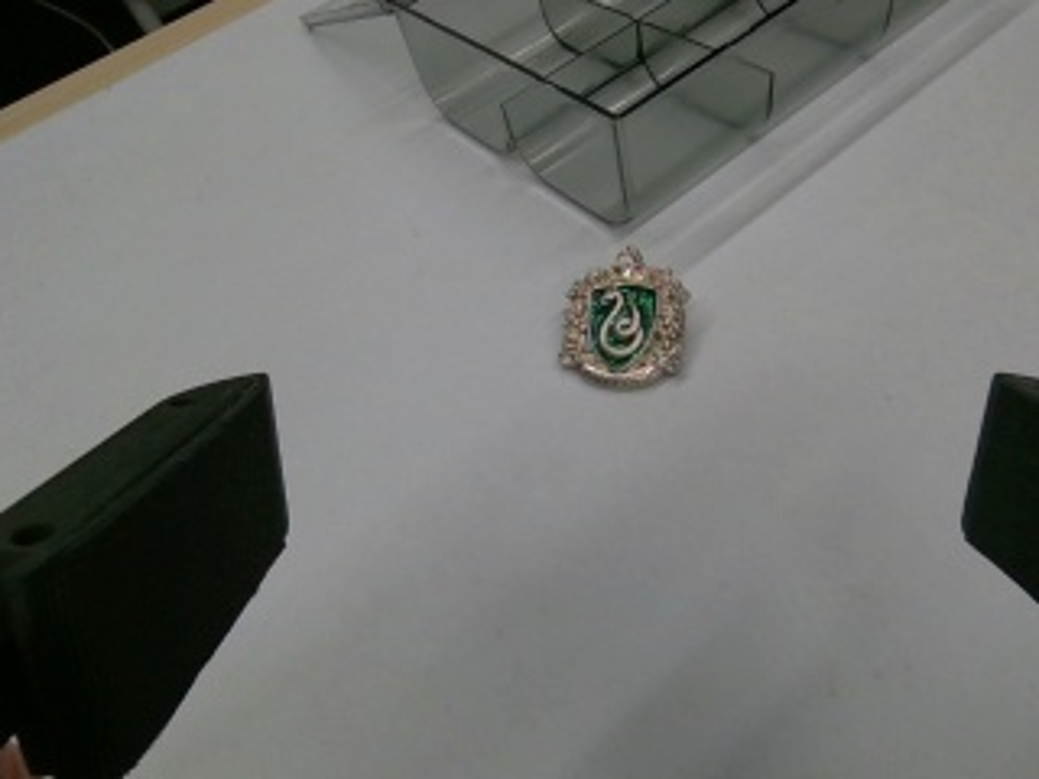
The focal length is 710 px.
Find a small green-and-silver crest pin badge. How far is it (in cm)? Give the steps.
Pixel: (625, 303)
Edges: (618, 384), (633, 248)
Span in pixels = √((633 − 618)² + (384 − 248)²) = 137 px
True span ≈ 3.8 cm
Depth = focal length × true span / span in pixels = 710 × 3.8 / 137 = 19.7 cm
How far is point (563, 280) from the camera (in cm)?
21.6
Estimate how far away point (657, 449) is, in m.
0.176
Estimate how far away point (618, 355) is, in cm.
18.8
